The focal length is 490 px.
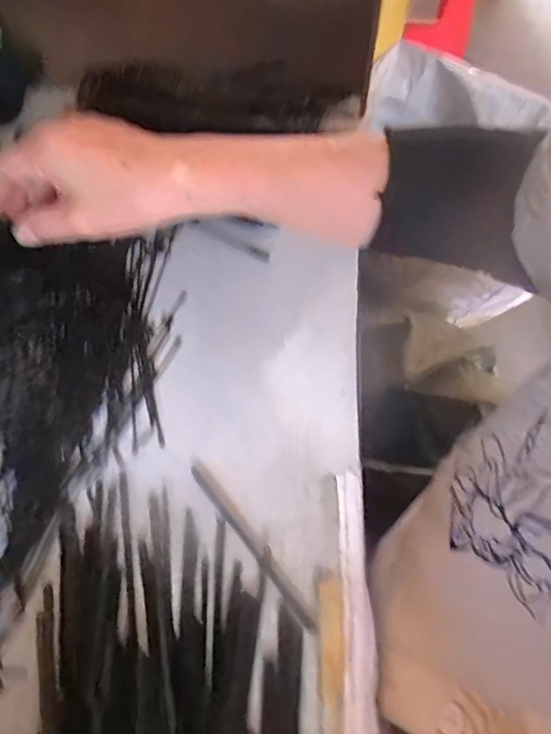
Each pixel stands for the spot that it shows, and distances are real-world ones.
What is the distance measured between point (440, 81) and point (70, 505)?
65.3 centimetres

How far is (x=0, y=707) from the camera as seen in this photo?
8.65 inches

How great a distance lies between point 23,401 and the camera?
11.42 inches

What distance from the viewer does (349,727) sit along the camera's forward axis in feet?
0.714

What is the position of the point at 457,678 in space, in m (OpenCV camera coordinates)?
(0.085, 0.146, 0.238)

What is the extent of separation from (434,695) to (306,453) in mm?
128

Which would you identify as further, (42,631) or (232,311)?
(232,311)

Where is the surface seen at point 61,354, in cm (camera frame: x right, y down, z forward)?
(-13.7, -0.8, 30.4)

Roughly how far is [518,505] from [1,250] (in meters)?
0.348

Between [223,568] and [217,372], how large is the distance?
0.378 ft

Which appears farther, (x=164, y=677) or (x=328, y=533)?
(x=328, y=533)

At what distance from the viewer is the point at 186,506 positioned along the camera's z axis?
0.266 metres

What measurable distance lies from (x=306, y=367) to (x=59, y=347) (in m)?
0.159

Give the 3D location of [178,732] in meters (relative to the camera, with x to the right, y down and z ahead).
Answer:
(-0.042, 0.159, 0.216)

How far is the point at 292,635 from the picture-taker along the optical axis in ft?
0.776

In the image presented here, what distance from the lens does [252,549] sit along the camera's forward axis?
10.06 inches

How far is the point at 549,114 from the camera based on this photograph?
1.859 feet

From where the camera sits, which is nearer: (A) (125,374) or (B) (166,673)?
(B) (166,673)

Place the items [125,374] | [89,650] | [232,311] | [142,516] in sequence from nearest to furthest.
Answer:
1. [89,650]
2. [142,516]
3. [125,374]
4. [232,311]

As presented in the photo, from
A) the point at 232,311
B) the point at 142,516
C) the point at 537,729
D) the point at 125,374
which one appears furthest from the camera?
the point at 232,311

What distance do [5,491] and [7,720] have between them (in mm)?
106

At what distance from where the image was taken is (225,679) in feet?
0.751

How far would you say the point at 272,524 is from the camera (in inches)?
10.33
